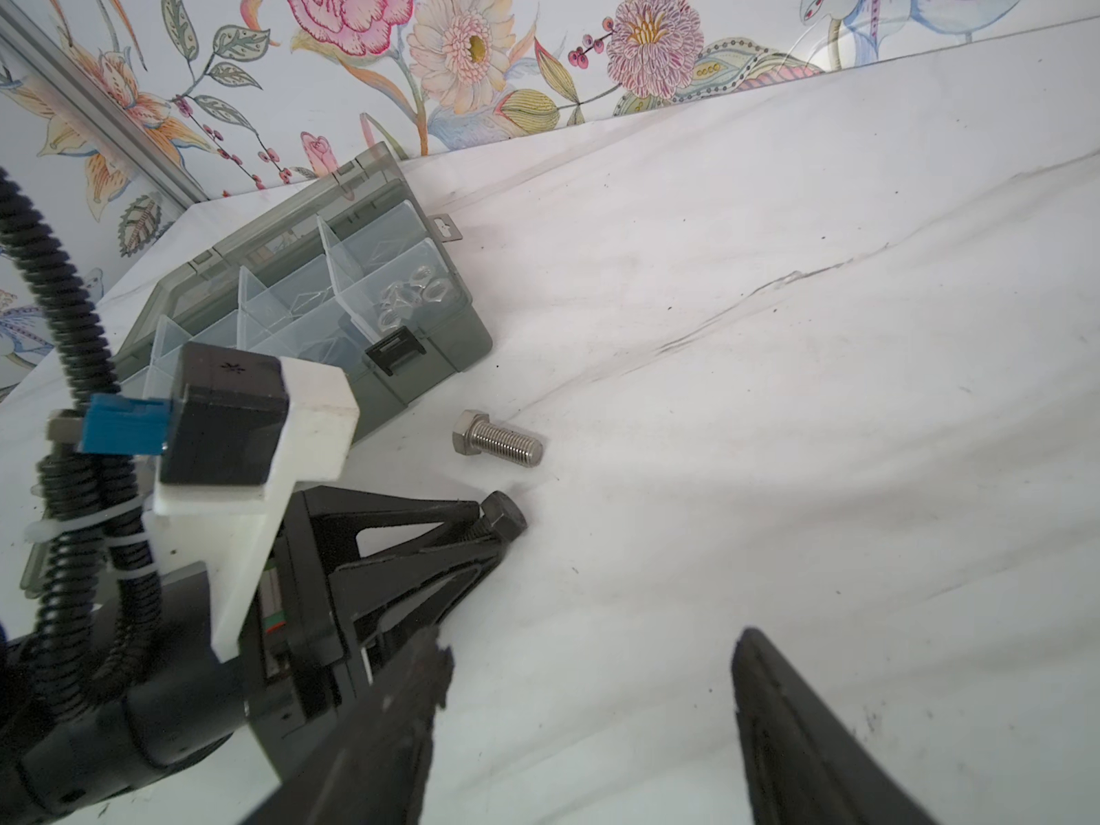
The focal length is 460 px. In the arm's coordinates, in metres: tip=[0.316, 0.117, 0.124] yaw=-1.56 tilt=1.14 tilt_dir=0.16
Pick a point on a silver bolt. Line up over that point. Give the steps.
Silver bolt: pixel (478, 436)
Where the gripper would land: (664, 706)
Error right in the picture ~ -0.089 m
Error up in the picture ~ 0.121 m
Picture right, in the arm's axes = (cos(yaw), sin(yaw)) = (cos(-1.56), sin(-1.56)) = (0.011, -1.000)
Picture up, in the arm's axes = (-sin(yaw), cos(yaw)) = (1.000, 0.011)
Move = error right * picture right + error up * picture up = -0.089 * (0.011, -1.000) + 0.121 * (1.000, 0.011) = (0.120, 0.090) m
Target = tip + move = (0.316, 0.117) + (0.120, 0.090) = (0.436, 0.207) m
Length of the move = sqrt(0.120**2 + 0.090**2) = 0.150 m
Lined up to begin with (within 0.02 m)? 0.150 >= 0.02, so no
